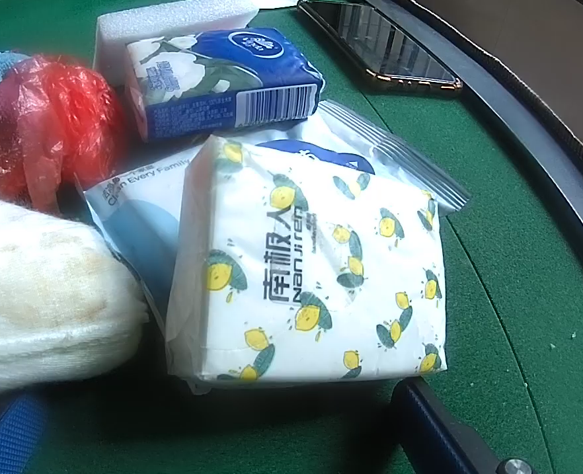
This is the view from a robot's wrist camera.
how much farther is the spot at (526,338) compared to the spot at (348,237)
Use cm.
5.0
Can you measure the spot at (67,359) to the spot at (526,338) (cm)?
16.0
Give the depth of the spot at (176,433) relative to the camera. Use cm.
10.0
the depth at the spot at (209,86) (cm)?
13.4
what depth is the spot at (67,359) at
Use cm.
8.3
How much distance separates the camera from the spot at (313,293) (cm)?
8.3
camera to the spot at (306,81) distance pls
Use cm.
14.8
